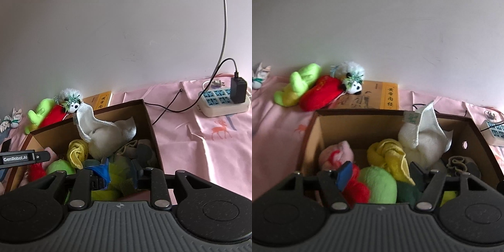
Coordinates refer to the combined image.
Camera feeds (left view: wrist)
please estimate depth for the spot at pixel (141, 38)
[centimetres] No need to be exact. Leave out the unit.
43

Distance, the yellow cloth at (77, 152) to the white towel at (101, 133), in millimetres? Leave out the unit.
69

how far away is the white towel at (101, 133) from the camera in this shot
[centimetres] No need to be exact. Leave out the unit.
32

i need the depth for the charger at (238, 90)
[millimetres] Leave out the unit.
283

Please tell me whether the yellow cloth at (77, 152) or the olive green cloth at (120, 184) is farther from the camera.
yellow cloth

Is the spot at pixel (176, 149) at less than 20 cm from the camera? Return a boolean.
false

